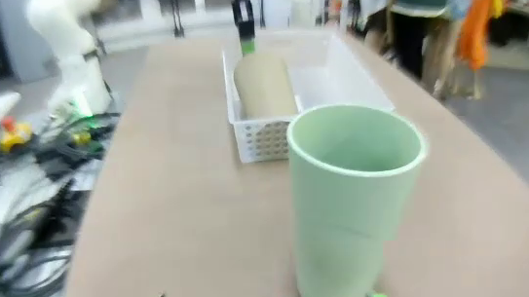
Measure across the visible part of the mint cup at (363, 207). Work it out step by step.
True size ~ 7.2 cm
Opposite edges: (294, 212), (404, 205)
Size in the image = sqrt((404 - 294)**2 + (212 - 205)**2) = 110 px
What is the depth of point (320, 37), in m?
0.61
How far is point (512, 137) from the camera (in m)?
2.02
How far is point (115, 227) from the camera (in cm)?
38.2
